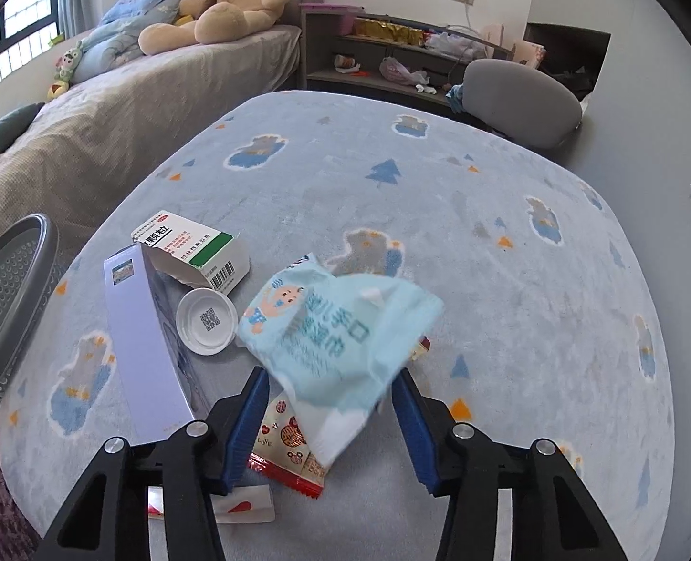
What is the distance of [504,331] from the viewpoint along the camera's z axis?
19.3cm

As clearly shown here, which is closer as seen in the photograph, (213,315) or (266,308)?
(266,308)

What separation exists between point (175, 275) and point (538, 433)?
0.895 feet

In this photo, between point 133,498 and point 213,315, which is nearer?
point 133,498

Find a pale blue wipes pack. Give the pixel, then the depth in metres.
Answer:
(336,334), 0.111 metres

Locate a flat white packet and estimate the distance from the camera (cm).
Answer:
(246, 505), 10.4 cm

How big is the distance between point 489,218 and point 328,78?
108.3 centimetres

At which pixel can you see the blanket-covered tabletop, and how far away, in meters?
[522,277], 0.228 meters

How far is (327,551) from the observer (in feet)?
0.336

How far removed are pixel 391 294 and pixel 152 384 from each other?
11.4cm

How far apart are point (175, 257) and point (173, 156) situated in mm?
226

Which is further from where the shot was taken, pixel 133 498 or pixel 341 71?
pixel 341 71

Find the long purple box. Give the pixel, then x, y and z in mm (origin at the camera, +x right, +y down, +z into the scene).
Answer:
(150, 348), at (-95, 32, 117)

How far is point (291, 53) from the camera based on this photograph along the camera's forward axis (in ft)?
3.595

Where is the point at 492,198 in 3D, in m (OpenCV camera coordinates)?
(0.167, -0.095, 0.294)

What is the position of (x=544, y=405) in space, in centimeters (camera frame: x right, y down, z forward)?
(14.3, 8.5, 15.9)

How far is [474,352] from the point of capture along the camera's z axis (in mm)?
181

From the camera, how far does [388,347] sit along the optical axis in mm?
103

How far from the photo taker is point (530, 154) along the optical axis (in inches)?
16.08

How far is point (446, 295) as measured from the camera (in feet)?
0.677

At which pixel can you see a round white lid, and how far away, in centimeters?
(207, 321), 17.2 centimeters

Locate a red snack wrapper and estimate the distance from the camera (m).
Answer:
(284,448), 0.129 m

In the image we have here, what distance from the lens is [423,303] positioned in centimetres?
10.7
